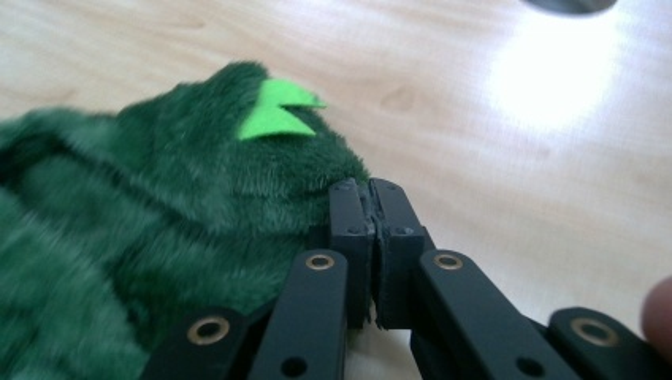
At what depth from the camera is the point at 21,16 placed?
0.596 ft

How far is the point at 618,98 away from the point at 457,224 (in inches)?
3.49

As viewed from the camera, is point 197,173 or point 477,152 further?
point 477,152

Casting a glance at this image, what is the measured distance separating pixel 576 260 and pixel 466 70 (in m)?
0.086

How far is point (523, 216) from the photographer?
11.5cm

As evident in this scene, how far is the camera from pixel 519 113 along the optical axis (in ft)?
0.442

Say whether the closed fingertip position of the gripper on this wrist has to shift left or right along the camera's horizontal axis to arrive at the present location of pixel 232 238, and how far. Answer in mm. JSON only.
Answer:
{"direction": "left", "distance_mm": 37}

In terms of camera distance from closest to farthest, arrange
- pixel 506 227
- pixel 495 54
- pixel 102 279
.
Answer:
1. pixel 102 279
2. pixel 506 227
3. pixel 495 54

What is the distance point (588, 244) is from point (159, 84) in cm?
17.7

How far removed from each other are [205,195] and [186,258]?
0.062 ft

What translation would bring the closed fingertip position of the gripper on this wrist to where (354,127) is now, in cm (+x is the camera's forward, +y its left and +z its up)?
(2.3, 0.1, 3.1)

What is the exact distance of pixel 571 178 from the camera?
120 mm

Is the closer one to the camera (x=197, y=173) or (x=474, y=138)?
(x=197, y=173)

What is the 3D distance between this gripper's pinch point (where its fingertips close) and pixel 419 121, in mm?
47

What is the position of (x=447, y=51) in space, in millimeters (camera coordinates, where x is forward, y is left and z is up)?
(153, -50, 62)

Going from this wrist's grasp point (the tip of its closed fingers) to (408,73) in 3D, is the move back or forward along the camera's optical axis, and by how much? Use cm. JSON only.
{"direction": "forward", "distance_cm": 3.6}

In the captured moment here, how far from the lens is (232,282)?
0.088 m

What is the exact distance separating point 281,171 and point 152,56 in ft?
0.362

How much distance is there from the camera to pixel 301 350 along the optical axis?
0.166 ft

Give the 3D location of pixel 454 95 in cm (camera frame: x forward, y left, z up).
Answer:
(14.1, -4.9, 3.8)

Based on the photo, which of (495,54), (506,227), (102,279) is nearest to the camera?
(102,279)

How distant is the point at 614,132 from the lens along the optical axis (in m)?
0.129

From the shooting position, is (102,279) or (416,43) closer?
(102,279)

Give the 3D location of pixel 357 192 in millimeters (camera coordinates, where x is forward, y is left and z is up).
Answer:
(94, -6, -1)

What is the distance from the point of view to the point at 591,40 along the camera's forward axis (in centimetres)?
15.2

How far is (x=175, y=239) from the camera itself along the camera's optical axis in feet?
0.308
